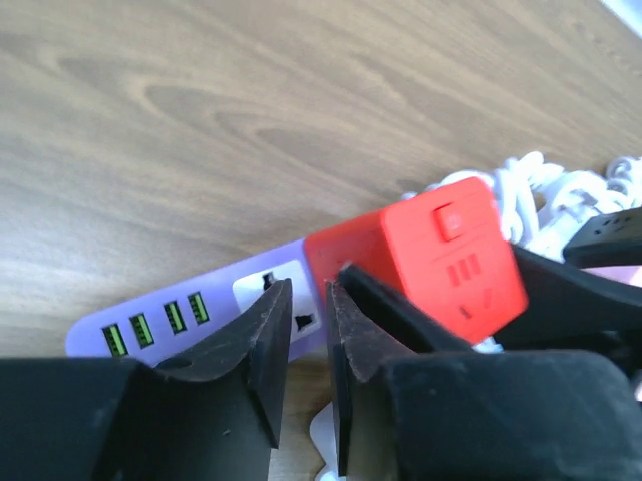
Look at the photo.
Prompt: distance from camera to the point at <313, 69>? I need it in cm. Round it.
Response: approx. 23 cm

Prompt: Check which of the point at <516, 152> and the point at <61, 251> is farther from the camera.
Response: the point at <516, 152>

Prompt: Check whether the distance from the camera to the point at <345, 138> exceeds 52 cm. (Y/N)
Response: N

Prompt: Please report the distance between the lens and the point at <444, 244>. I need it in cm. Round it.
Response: approx. 14 cm

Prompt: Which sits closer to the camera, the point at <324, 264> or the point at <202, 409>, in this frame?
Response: the point at <202, 409>

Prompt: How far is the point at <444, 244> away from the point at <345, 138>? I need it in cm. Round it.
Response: approx. 12 cm

